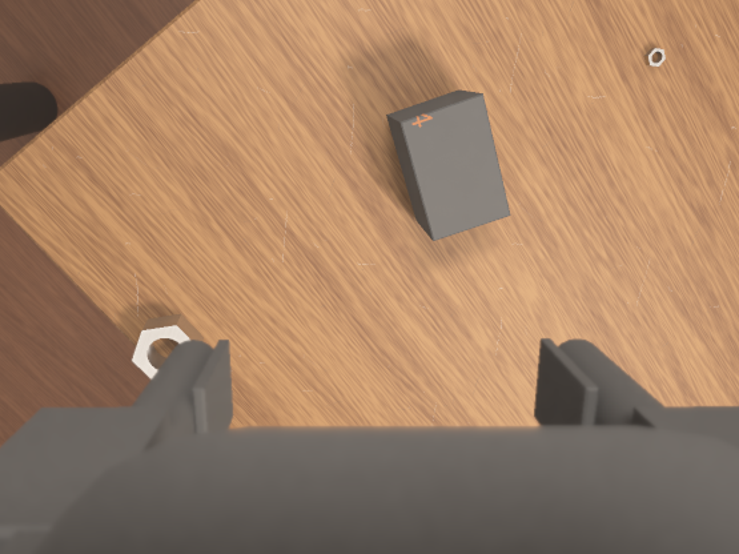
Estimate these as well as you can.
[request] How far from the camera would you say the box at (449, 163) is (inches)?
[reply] Roughly 14.0in.
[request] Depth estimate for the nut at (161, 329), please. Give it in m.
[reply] I'd say 0.396m.
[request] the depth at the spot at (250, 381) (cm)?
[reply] Looks like 43.8cm.
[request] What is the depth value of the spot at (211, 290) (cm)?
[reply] 41.4cm.
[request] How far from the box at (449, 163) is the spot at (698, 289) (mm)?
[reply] 222mm
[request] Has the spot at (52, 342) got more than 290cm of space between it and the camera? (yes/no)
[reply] No.
